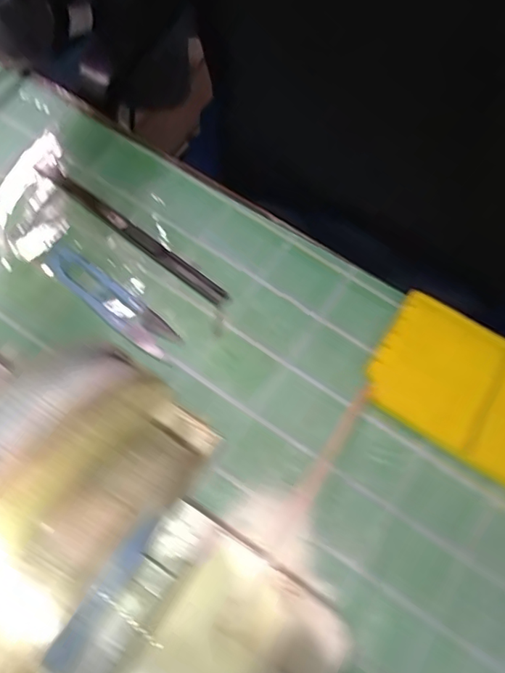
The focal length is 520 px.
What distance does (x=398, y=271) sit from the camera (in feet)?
1.422

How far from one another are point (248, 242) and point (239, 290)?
0.036m

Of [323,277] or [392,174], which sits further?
[392,174]

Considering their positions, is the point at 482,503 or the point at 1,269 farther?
the point at 1,269

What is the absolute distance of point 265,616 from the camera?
246 mm

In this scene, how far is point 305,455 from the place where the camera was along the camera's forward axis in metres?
0.298

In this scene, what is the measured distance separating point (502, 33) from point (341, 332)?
0.289 m

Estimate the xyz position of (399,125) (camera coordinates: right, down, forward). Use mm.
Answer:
(126, -181, 446)

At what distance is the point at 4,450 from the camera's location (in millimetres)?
104

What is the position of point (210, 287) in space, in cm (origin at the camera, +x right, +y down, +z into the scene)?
(-2.8, -3.3, 34.3)

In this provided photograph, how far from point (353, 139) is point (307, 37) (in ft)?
0.302

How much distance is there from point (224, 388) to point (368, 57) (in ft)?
1.045

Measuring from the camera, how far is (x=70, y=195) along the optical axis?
362 millimetres

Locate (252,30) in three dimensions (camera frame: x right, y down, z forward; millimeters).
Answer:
(0, -254, 432)

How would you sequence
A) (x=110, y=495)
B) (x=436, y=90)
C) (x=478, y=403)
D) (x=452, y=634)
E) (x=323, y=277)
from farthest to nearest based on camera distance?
(x=436, y=90), (x=323, y=277), (x=478, y=403), (x=452, y=634), (x=110, y=495)

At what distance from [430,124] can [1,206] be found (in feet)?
1.132

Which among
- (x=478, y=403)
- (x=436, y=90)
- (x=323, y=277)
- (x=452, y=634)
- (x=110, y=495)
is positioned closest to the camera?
(x=110, y=495)

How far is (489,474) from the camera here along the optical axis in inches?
11.75

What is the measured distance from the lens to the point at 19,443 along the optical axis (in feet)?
0.348

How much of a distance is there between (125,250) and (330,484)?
0.644 ft

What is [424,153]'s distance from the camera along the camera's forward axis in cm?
44.1

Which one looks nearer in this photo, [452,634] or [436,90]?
[452,634]

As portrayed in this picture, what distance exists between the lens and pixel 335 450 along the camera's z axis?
11.83 inches
